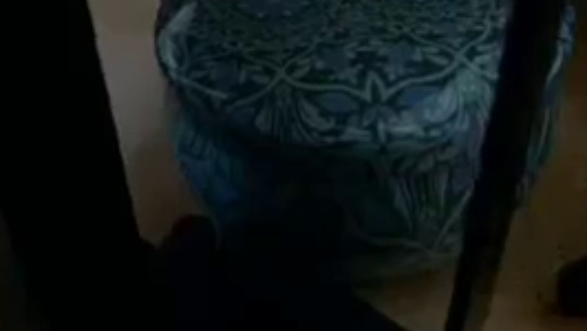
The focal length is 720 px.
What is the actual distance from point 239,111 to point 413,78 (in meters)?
0.03

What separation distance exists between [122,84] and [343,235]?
8.8 cm

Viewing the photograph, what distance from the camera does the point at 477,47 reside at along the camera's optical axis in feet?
0.38

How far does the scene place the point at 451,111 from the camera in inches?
4.32

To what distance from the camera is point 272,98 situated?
0.11 metres

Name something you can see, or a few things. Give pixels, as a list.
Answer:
- thin black leg (502,118)

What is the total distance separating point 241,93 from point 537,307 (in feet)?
0.21

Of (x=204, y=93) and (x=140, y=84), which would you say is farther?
(x=140, y=84)

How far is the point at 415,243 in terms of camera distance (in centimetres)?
11.7

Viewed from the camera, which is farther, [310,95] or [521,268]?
[521,268]

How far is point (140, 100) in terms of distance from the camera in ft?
0.57

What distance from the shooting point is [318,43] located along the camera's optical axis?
4.50 inches

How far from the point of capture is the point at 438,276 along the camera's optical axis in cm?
13.6

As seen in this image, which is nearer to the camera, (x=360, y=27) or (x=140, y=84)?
(x=360, y=27)

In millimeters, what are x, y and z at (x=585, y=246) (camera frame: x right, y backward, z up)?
(52, -144, -14)

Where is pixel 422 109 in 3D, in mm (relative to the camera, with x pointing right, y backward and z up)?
(18, -108, 8)

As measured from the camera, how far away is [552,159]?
15.9 cm

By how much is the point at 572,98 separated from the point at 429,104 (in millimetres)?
77
